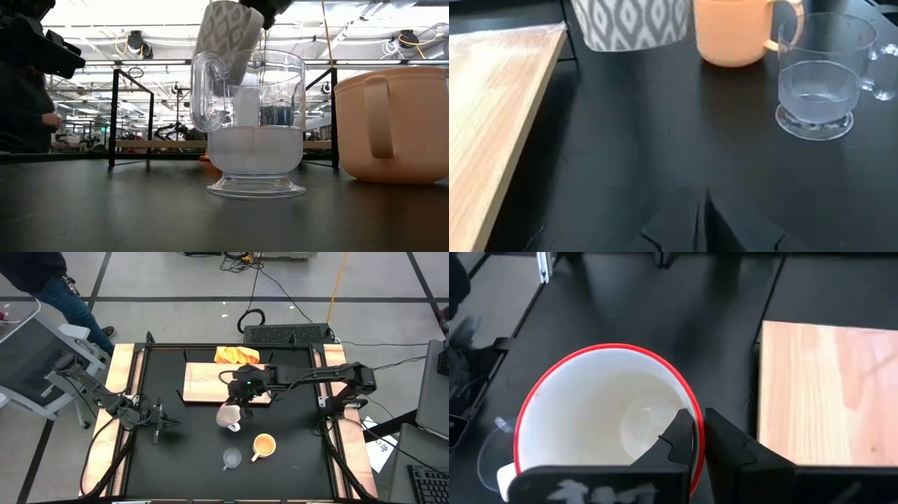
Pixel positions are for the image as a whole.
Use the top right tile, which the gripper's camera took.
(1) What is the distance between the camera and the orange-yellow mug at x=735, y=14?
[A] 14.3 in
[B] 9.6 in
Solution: [A]
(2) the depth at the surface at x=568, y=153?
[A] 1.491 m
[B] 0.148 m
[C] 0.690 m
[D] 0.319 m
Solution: [D]
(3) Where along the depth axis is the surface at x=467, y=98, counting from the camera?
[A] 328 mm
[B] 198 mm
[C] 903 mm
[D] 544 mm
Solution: [A]
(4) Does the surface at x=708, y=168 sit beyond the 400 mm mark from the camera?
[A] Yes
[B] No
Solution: [B]
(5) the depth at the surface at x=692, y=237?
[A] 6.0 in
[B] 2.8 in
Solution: [B]
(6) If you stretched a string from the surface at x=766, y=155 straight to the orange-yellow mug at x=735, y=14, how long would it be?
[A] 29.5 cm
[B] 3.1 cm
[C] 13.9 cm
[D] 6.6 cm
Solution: [C]
